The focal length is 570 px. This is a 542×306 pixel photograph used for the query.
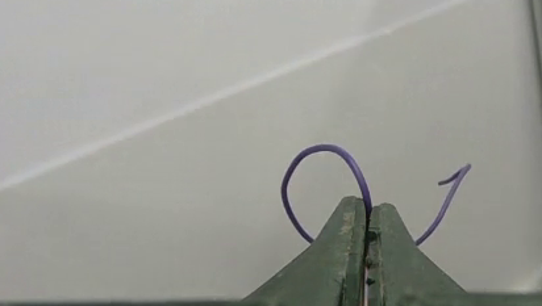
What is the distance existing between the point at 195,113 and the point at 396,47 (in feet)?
1.004

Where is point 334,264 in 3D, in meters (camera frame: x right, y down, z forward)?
(0.011, 0.019, 0.099)

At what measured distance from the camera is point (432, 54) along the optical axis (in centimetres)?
83.0

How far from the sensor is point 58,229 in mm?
645

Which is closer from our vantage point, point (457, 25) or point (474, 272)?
point (457, 25)

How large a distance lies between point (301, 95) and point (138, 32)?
0.214 m

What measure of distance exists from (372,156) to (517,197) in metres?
0.354

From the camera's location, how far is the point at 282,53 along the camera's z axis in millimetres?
720

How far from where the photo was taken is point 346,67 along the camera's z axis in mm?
766

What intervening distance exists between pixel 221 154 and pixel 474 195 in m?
0.463

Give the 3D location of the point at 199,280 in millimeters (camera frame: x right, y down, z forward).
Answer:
(-84, 157, 727)

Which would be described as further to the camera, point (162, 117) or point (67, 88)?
point (162, 117)

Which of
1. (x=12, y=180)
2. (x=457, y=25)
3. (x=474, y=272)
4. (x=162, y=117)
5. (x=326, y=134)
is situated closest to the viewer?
(x=12, y=180)

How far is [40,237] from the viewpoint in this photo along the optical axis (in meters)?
0.639

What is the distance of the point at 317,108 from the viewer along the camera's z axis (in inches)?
29.87

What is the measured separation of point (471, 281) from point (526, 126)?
0.968 ft

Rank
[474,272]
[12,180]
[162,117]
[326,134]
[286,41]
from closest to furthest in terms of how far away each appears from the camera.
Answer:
[12,180] < [162,117] < [286,41] < [326,134] < [474,272]

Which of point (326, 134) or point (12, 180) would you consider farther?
point (326, 134)

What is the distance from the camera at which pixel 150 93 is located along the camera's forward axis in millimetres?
661

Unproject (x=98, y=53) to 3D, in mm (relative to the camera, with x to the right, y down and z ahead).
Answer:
(-175, -104, 628)

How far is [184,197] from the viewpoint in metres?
0.700

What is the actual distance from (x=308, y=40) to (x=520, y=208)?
1.793 feet

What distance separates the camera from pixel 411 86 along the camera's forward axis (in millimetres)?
822
